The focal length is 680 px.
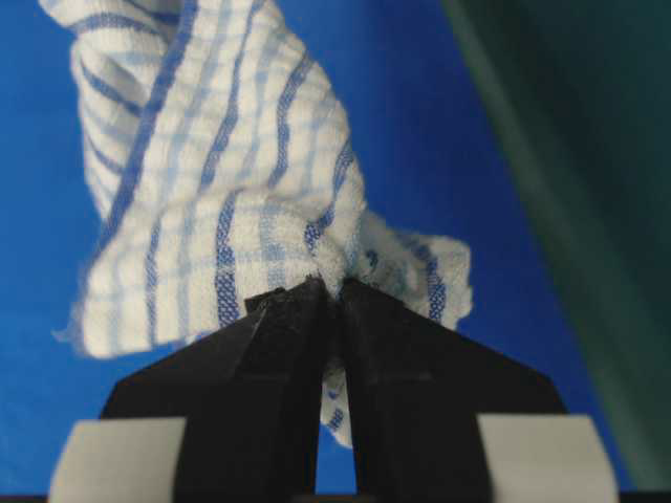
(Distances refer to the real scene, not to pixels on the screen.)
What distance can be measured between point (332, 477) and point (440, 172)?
9.75 inches

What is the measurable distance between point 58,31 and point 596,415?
0.504 m

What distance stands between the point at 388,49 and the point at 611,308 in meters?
0.274

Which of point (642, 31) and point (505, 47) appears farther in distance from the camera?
point (505, 47)

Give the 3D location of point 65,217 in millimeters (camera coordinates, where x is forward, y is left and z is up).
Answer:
(489, 191, 32)

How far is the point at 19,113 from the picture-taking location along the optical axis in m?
0.510

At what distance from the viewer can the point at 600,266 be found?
50.8 cm

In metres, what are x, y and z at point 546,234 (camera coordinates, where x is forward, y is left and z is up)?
(0.535, -0.169, 0.021)

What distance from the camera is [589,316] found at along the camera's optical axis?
1.681 ft

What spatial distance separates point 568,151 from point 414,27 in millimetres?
173

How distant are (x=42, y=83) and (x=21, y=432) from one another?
0.261 metres

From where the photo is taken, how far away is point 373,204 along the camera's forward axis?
0.524 m

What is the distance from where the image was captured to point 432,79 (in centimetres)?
56.7

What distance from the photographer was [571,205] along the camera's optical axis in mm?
520

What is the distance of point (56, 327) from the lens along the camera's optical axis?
0.464m

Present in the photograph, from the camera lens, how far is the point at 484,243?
1.725ft

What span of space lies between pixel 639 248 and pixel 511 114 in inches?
5.92

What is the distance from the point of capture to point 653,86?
1.394 ft

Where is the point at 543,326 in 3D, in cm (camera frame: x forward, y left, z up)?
(51.0, -15.9, -4.9)
